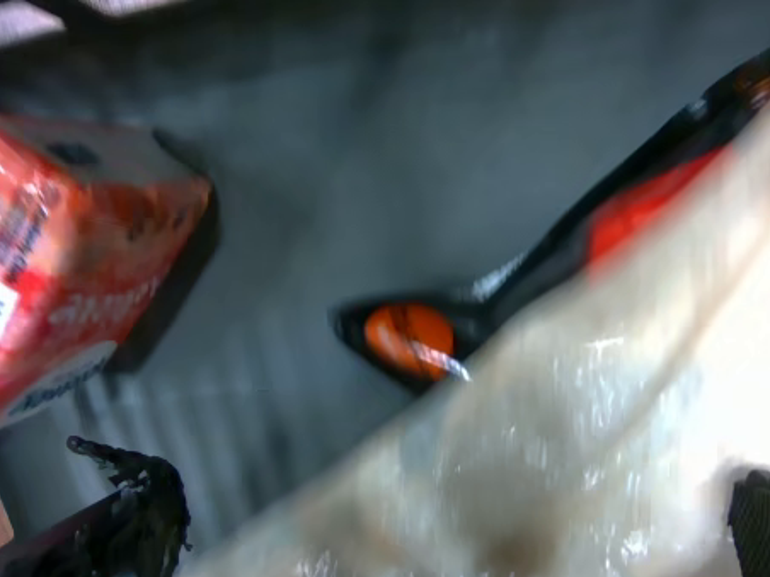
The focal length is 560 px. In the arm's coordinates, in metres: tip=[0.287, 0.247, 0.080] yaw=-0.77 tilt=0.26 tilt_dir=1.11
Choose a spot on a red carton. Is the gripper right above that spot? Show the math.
Red carton: pixel (63, 210)
Spot straight below the gripper: (475, 381)
Offset right in the image: about -0.074 m
Offset up in the image: about 0.048 m
Image right, in the arm's axes = (cos(yaw), sin(yaw)) = (cos(-0.77), sin(-0.77)) = (0.718, -0.696)
Image up, in the arm's axes = (-sin(yaw), cos(yaw)) = (0.696, 0.718)
Move = offset right * image right + offset up * image up = -0.074 * (0.718, -0.696) + 0.048 * (0.696, 0.718) = (-0.020, 0.086) m
Goal = tip + move = (0.287, 0.247) + (-0.020, 0.086) = (0.267, 0.333) m
Distance to move = sqrt((-0.020)^2 + 0.086^2) = 0.088 m
Lined up (within 0.02 m)? 0.088 >= 0.02, so no
